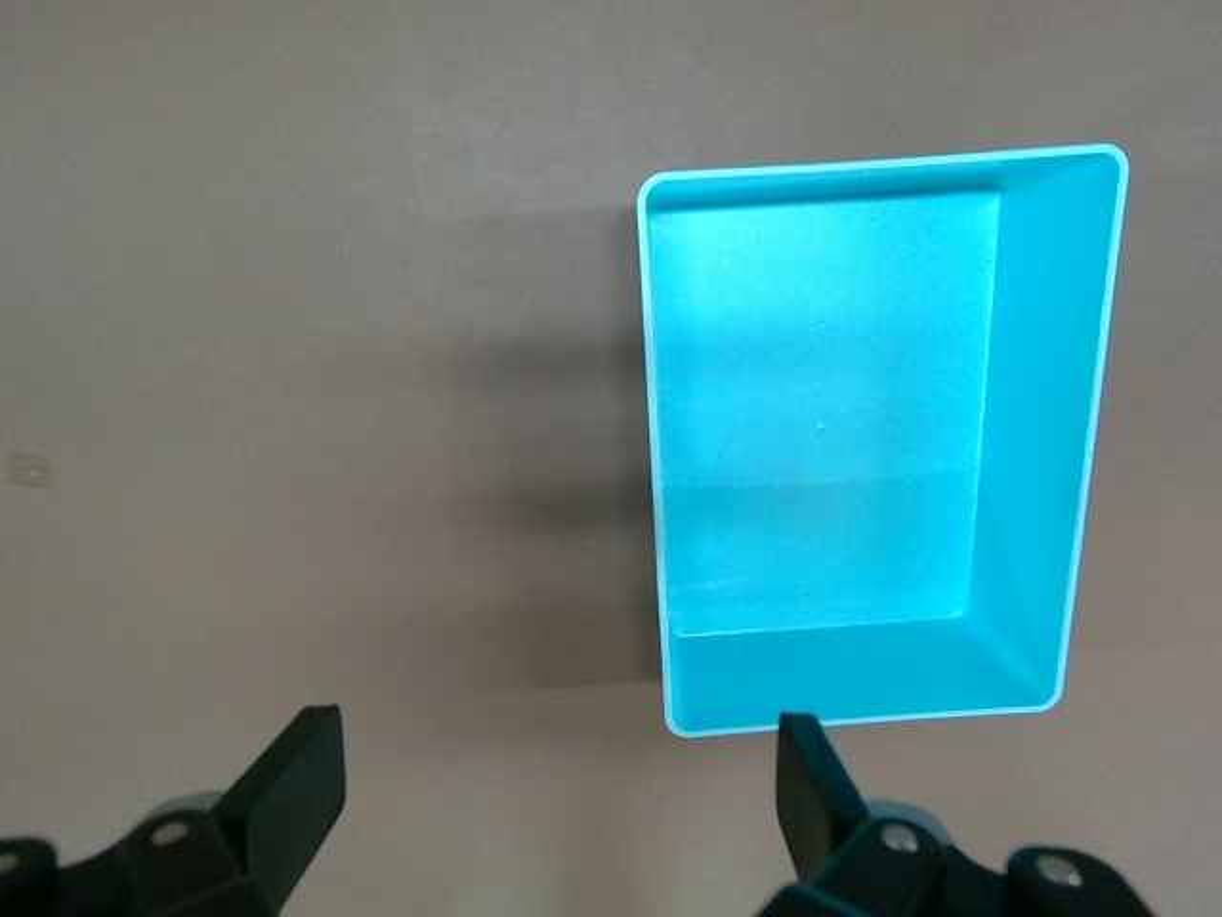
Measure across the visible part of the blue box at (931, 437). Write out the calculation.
True size ≈ 25.7 cm
Endpoints: (652, 453), (1095, 429)
Size in the image = √((1095 - 652)² + (453 - 429)²) = 444 px
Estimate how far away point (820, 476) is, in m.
0.508
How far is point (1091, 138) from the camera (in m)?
0.450
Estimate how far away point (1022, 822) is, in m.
0.596
